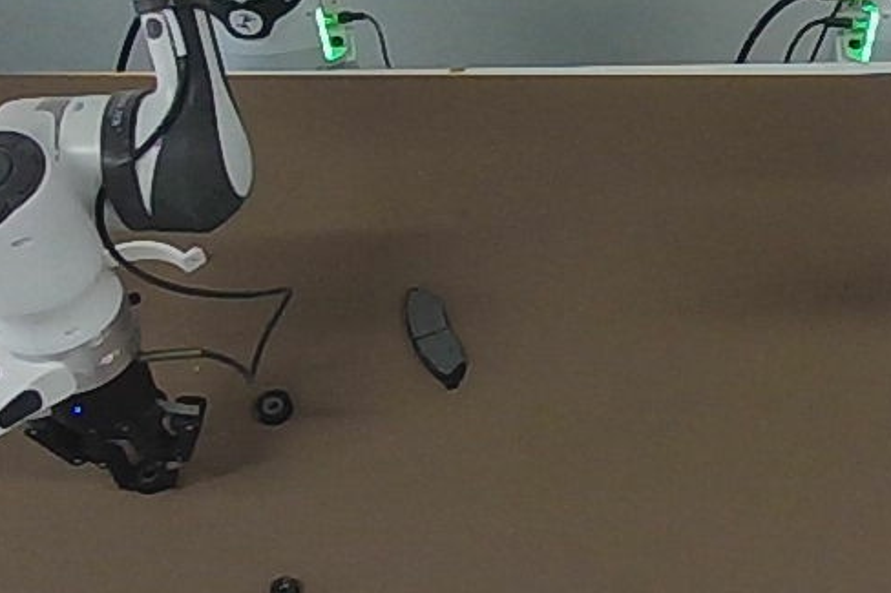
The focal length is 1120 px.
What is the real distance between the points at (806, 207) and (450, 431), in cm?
42.9
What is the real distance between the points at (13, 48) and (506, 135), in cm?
123.6
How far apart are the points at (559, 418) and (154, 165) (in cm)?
40.7
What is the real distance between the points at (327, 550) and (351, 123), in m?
0.486
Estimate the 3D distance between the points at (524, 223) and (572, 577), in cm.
37.2
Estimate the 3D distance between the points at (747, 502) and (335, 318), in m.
0.416
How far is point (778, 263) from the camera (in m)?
1.100
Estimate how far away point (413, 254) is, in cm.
109.8
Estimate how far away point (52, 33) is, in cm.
194.9
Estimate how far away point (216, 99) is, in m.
0.773
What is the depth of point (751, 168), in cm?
117.0
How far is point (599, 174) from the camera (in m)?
1.164
